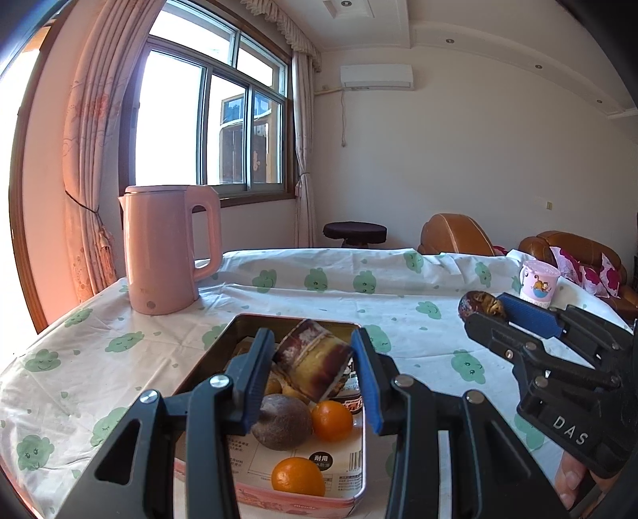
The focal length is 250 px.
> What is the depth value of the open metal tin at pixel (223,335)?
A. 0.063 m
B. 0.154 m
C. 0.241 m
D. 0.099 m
C
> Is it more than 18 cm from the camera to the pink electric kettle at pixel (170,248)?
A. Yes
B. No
A
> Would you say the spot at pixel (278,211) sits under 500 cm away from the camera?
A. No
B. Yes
B
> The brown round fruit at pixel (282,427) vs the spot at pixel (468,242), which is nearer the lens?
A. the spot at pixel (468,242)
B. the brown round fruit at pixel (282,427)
B
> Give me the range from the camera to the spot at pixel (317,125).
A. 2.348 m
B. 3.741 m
A
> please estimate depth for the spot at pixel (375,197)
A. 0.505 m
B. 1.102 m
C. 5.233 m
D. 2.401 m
D
